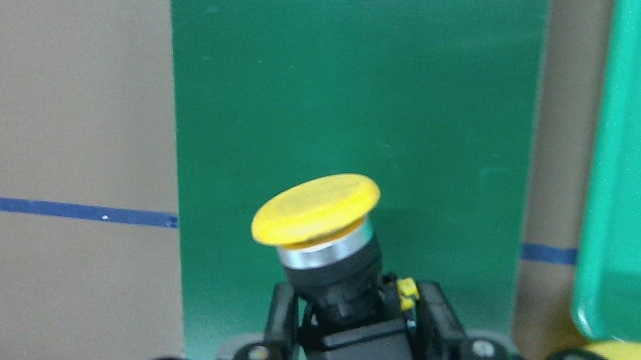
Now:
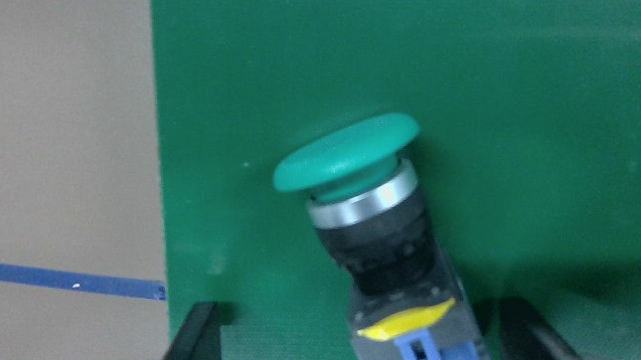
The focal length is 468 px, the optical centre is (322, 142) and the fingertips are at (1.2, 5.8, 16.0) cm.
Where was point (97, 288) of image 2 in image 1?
[122, 219]
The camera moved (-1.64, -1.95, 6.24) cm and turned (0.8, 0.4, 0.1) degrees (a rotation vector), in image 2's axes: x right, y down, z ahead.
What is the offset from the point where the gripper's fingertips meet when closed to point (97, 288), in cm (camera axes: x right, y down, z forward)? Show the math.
In image 1: (122, 219)
Lens distortion: small
Corrected for the turn = (122, 219) rotated by (-0.8, -0.4, -0.1) degrees = (118, 226)
Shift in y = 226 - 288 = -62 px
Pixels from centre = 226 - 142 = 84 px
Depth = (focal length · move down - pixels from centre · move ahead) / shift = (468 · (-1.95) - 84 · 6.24) / (-62) = (-912.6 - 524.16) / (-62) = -1436.76 / (-62) = 23.2 cm
Right of the camera = (x - centre x) · depth / focal length = (97 - 322) · 23.2 / 468 = -11.2 cm
Down from the camera = (y - centre y) · depth / focal length = (288 - 142) · 23.2 / 468 = 7.2 cm
Offset = (right, down, depth) - fingertips = (-11.2, 7.2, 23.2) - (1.2, 5.8, 16.0) = (-12.4, 1.4, 7.2) cm
Would the fingertips close on that exact spot? no
